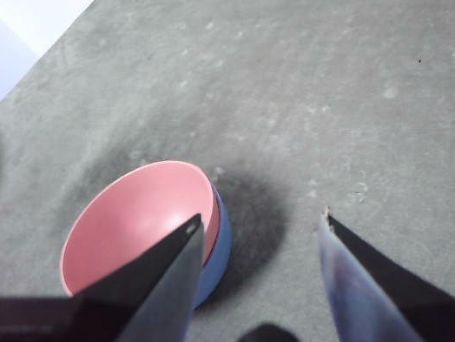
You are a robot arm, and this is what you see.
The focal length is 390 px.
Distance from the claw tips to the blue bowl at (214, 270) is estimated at twenty-two centimetres.
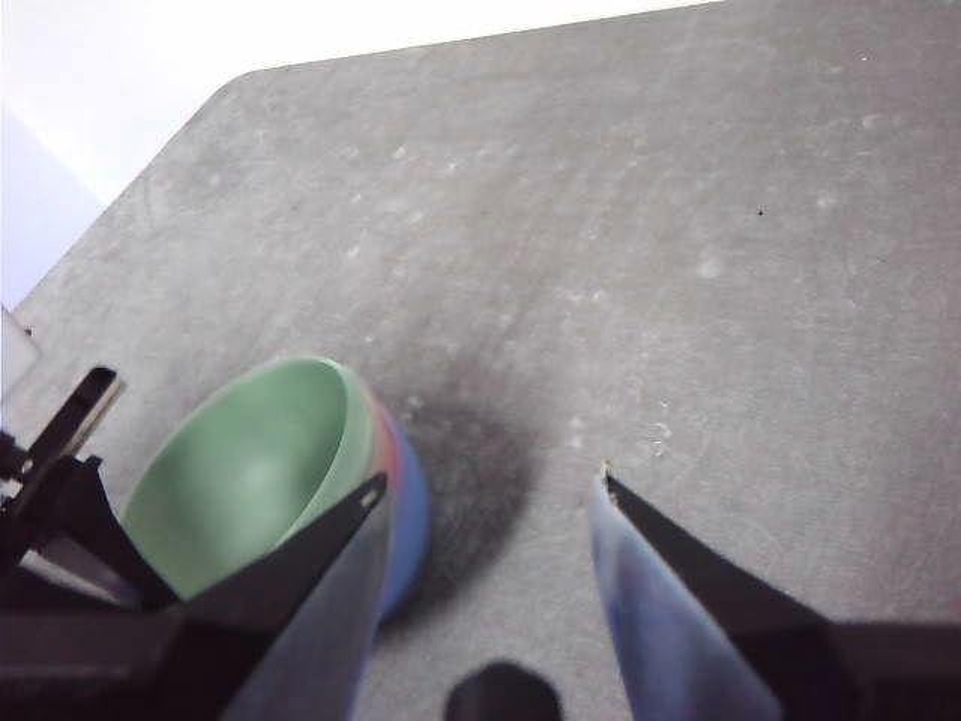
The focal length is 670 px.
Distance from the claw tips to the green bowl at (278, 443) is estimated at twenty-nine centimetres.
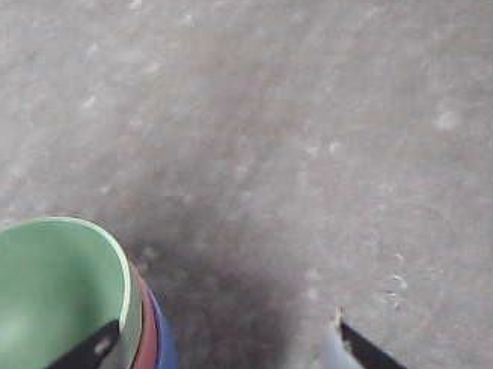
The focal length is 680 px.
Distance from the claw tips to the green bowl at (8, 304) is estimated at thirty centimetres.
